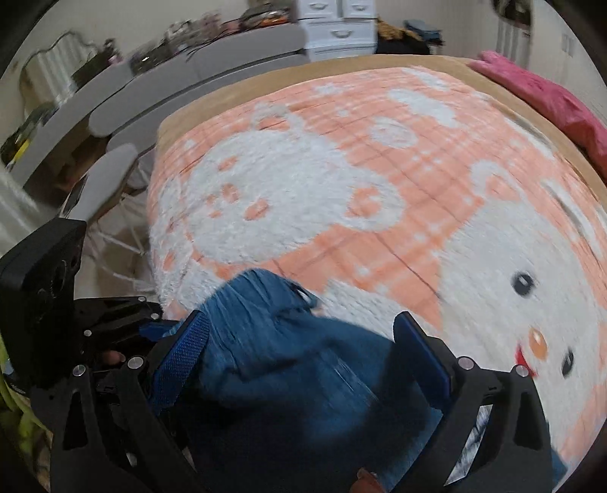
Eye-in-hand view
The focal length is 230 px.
pants visible? (Y/N) -> Y
What is the depth value of the spot at (425, 365)? (Unit: inches) -> 3.0
